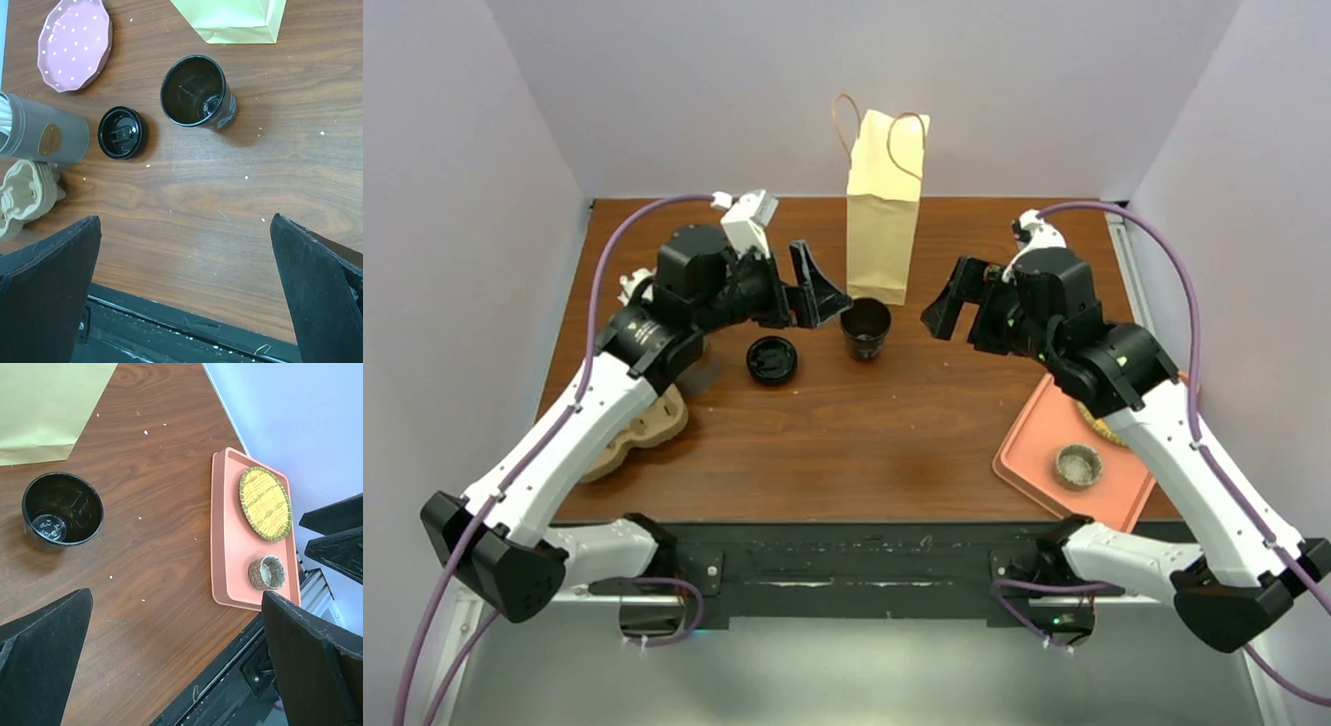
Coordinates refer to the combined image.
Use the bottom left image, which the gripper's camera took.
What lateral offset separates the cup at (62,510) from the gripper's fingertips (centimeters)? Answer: left by 16.8 centimeters
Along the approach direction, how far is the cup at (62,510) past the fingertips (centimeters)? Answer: roughly 22.7 centimeters
